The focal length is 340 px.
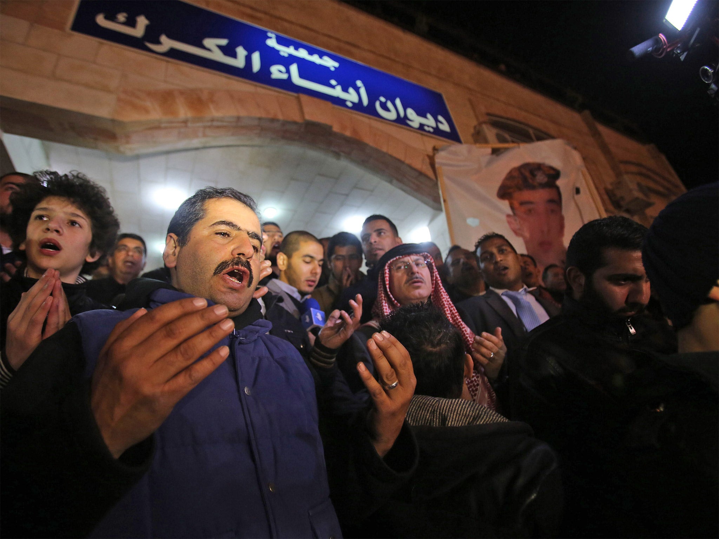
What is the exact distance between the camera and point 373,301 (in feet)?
8.89

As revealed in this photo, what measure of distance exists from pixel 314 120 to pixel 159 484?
4.44 metres

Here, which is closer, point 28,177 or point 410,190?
point 28,177

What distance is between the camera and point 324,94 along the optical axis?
16.2 ft

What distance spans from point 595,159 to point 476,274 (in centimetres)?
683

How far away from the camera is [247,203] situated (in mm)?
1563

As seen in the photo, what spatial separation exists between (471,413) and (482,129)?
6463mm

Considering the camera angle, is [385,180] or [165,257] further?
[385,180]

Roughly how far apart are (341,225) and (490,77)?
5.27m

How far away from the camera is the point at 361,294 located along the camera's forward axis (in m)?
2.74

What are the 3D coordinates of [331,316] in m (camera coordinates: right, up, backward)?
(-0.14, -0.23, -1.68)

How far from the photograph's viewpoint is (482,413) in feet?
3.88

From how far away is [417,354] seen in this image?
143 centimetres

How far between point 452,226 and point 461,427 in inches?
148

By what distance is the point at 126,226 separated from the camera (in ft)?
19.7

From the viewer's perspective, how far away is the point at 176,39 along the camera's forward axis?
419 centimetres

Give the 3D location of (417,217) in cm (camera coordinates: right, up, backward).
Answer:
(109, 98, -644)

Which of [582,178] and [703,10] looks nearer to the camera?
[703,10]

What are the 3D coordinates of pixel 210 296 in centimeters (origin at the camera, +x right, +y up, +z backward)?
(-52, -10, -120)

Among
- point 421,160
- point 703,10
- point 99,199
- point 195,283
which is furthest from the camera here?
point 421,160

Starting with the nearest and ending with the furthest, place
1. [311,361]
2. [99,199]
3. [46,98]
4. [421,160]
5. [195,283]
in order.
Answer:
1. [195,283]
2. [311,361]
3. [99,199]
4. [46,98]
5. [421,160]

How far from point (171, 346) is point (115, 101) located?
13.2 ft

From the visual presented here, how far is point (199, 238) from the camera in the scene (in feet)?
4.26
